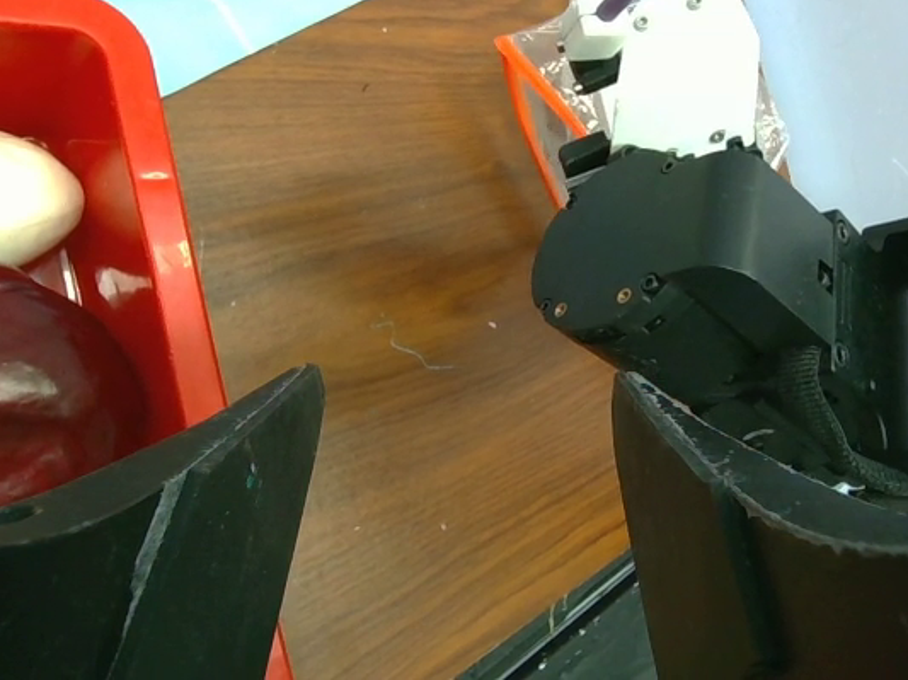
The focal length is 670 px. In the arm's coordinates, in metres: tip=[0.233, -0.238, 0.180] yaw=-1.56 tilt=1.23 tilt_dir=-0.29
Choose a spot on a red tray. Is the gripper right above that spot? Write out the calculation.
Red tray: pixel (50, 67)
Where the gripper would land: (219, 422)
Gap right in the picture ~ -0.083 m
Gap up in the picture ~ 0.102 m
Picture right, in the arm's axes = (cos(yaw), sin(yaw)) = (cos(-1.56), sin(-1.56)) = (0.011, -1.000)
Picture up, in the arm's axes = (-sin(yaw), cos(yaw)) = (1.000, 0.011)
Move = gap right * picture right + gap up * picture up = -0.083 * (0.011, -1.000) + 0.102 * (1.000, 0.011) = (0.101, 0.084) m
Target = tip + move = (0.233, -0.238) + (0.101, 0.084) = (0.334, -0.154) m
Distance to move = sqrt(0.101**2 + 0.084**2) = 0.131 m
Lined up (within 0.02 m)? 0.131 >= 0.02, so no
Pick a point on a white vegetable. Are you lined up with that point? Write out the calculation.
White vegetable: pixel (16, 201)
Where the gripper would land: (219, 422)
Gap right in the picture ~ -0.084 m
Gap up in the picture ~ 0.059 m
Picture right, in the arm's axes = (cos(yaw), sin(yaw)) = (cos(-1.56), sin(-1.56)) = (0.011, -1.000)
Picture up, in the arm's axes = (-sin(yaw), cos(yaw)) = (1.000, 0.011)
Move = gap right * picture right + gap up * picture up = -0.084 * (0.011, -1.000) + 0.059 * (1.000, 0.011) = (0.058, 0.085) m
Target = tip + move = (0.233, -0.238) + (0.058, 0.085) = (0.291, -0.153) m
Distance to move = sqrt(0.058**2 + 0.085**2) = 0.103 m
Lined up (within 0.02 m)? 0.103 >= 0.02, so no
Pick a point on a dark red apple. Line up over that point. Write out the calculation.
Dark red apple: pixel (45, 408)
Where the gripper would land: (219, 422)
Gap right in the picture ~ -0.069 m
Gap up in the picture ~ -0.003 m
Picture right, in the arm's axes = (cos(yaw), sin(yaw)) = (cos(-1.56), sin(-1.56)) = (0.011, -1.000)
Picture up, in the arm's axes = (-sin(yaw), cos(yaw)) = (1.000, 0.011)
Move = gap right * picture right + gap up * picture up = -0.069 * (0.011, -1.000) + (-0.003) * (1.000, 0.011) = (-0.004, 0.069) m
Target = tip + move = (0.233, -0.238) + (-0.004, 0.069) = (0.229, -0.169) m
Distance to move = sqrt((-0.004)**2 + 0.069**2) = 0.069 m
Lined up before moving (within 0.02 m)? 0.069 >= 0.02, so no
